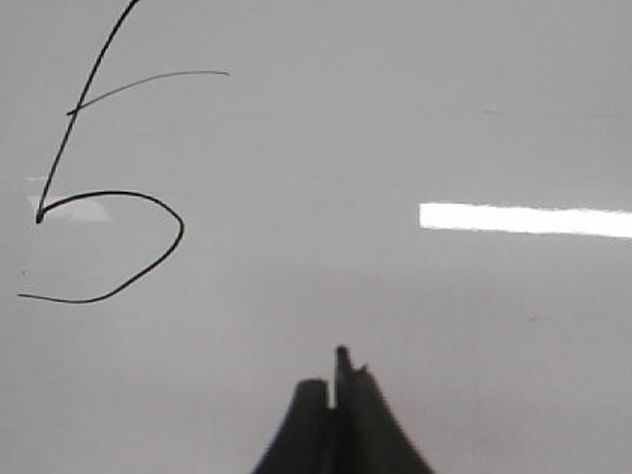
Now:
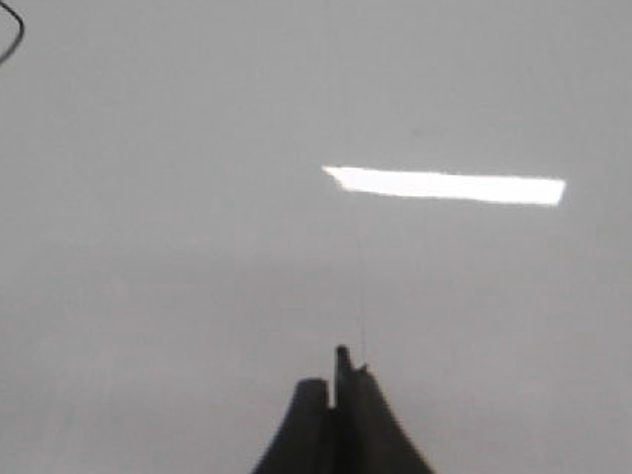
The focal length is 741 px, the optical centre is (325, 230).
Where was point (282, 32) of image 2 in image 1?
[407, 231]
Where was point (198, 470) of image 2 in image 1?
out of view
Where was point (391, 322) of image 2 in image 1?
out of view
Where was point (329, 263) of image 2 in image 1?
[455, 442]
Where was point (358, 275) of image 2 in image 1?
[482, 454]
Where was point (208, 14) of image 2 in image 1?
[341, 216]
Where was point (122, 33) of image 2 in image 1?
[268, 234]
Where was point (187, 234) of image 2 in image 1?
hidden
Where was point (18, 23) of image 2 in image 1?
[181, 227]
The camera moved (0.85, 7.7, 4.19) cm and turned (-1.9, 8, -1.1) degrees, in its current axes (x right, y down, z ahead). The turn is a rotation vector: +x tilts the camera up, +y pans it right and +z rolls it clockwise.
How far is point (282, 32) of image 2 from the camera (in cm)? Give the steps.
Same point in image 1: (407, 231)
Lens distortion: small
Without the rotation = (407, 231) rotated by (1.9, -8, 1.1) degrees = (303, 207)
Disparity in y = 207 - 32 = 175 px
Pixels from centre = 207 - 230 = -23 px
Depth = (focal length * move down - pixels from centre * move ahead) / disparity = (741 * 7.7 - (-23) * 4.19) / 175 = (5705.7 - (-96.37)) / 175 = 5802.07 / 175 = 33.2 cm
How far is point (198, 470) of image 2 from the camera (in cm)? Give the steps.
Same point in image 1: out of view, so can't triangulate
Depth: about 33.2 cm
